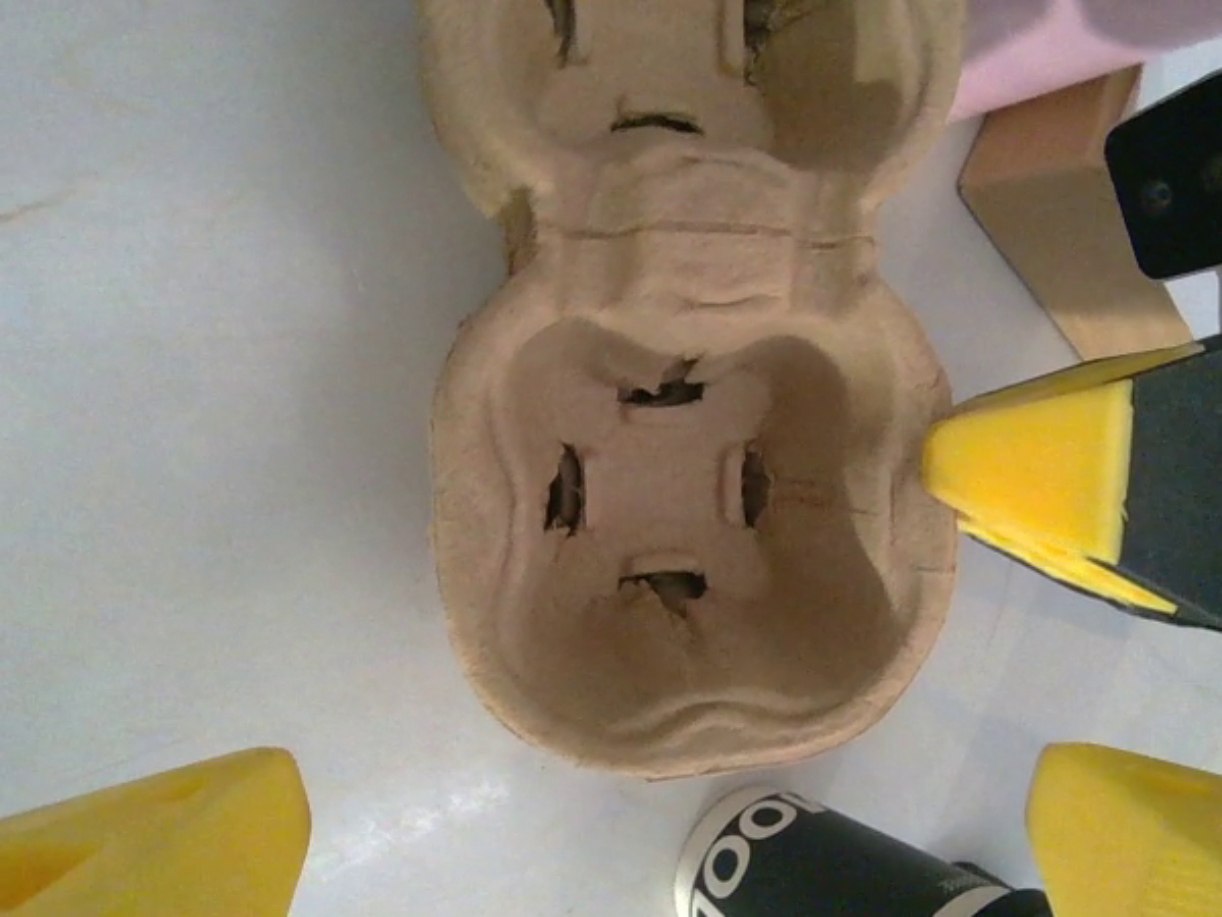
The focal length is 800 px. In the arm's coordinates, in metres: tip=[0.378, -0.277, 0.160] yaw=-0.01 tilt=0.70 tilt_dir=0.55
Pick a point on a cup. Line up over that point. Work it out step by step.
Cup: pixel (836, 897)
Where the gripper would land: (459, 651)
Gap right in the picture: about 0.113 m
Gap up in the picture: about -0.097 m
Picture right, in the arm's axes = (cos(yaw), sin(yaw)) = (cos(-0.01), sin(-0.01)) = (1.000, -0.010)
Picture up, in the arm's axes = (-sin(yaw), cos(yaw)) = (0.010, 1.000)
Move = gap right * picture right + gap up * picture up = 0.113 * (1.000, -0.010) + (-0.097) * (0.010, 1.000) = (0.112, -0.098) m
New position = tip + move = (0.378, -0.277) + (0.112, -0.098) = (0.490, -0.375) m
Distance to move = sqrt(0.112^2 + (-0.098)^2) = 0.149 m
Lined up already (within 0.02 m)? 0.149 >= 0.02, so no
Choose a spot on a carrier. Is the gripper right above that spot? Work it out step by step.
Carrier: pixel (693, 553)
Where the gripper would land: (459, 651)
Gap right in the picture: about 0.072 m
Gap up in the picture: about 0.007 m
Picture right, in the arm's axes = (cos(yaw), sin(yaw)) = (cos(-0.01), sin(-0.01)) = (1.000, -0.010)
Picture up, in the arm's axes = (-sin(yaw), cos(yaw)) = (0.010, 1.000)
Move = gap right * picture right + gap up * picture up = 0.072 * (1.000, -0.010) + 0.007 * (0.010, 1.000) = (0.072, 0.006) m
New position = tip + move = (0.378, -0.277) + (0.072, 0.006) = (0.450, -0.271) m
Distance to move = sqrt(0.072^2 + 0.006^2) = 0.072 m
Lined up (within 0.02 m)? 0.072 >= 0.02, so no
